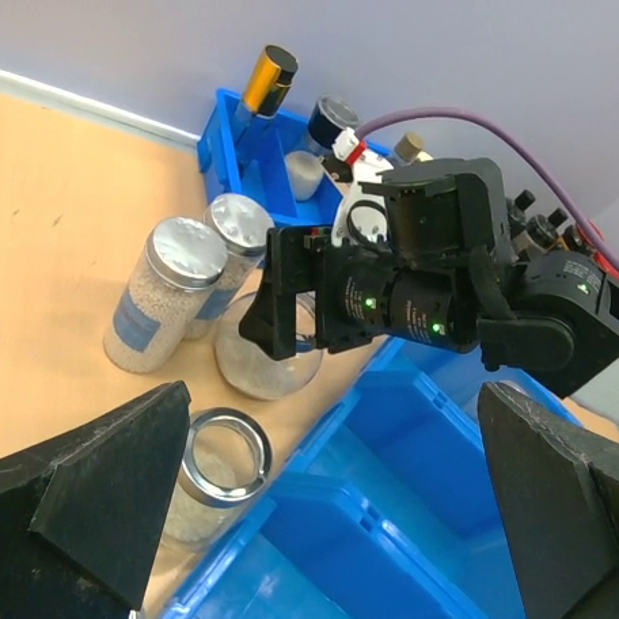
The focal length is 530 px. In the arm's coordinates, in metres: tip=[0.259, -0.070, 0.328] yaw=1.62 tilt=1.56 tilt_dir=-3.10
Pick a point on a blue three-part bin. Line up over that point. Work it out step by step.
Blue three-part bin: pixel (372, 549)
Going straight down, the gripper lands at: (95, 602)
Offset right in the image ≈ 0.164 m
Offset up in the image ≈ 0.037 m
Image right, in the arm's axes = (cos(yaw), sin(yaw)) = (cos(1.62), sin(1.62)) = (-0.049, 0.999)
Image up, in the arm's axes = (-sin(yaw), cos(yaw)) = (-0.999, -0.049)
Move = offset right * image right + offset up * image up = 0.164 * (-0.049, 0.999) + 0.037 * (-0.999, -0.049) = (-0.045, 0.162) m
Goal = tip + move = (0.259, -0.070) + (-0.045, 0.162) = (0.214, 0.092) m
Length of the move = sqrt((-0.045)^2 + 0.162^2) = 0.168 m
Lined up already (within 0.02 m)? 0.168 >= 0.02, so no
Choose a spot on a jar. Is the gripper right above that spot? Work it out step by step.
Jar: pixel (182, 261)
Going straight down, the gripper lands at: (95, 602)
Offset right in the image ≈ -0.026 m (measured in the arm's xy plane; from this camera angle, the point appears right of the landing spot)
Offset up in the image ≈ 0.191 m
Image right, in the arm's axes = (cos(yaw), sin(yaw)) = (cos(1.62), sin(1.62)) = (-0.049, 0.999)
Image up, in the arm's axes = (-sin(yaw), cos(yaw)) = (-0.999, -0.049)
Move = offset right * image right + offset up * image up = -0.026 * (-0.049, 0.999) + 0.191 * (-0.999, -0.049) = (-0.190, -0.035) m
Goal = tip + move = (0.259, -0.070) + (-0.190, -0.035) = (0.069, -0.105) m
Length of the move = sqrt((-0.190)^2 + (-0.035)^2) = 0.193 m
Lined up (within 0.02 m)? 0.193 >= 0.02, so no
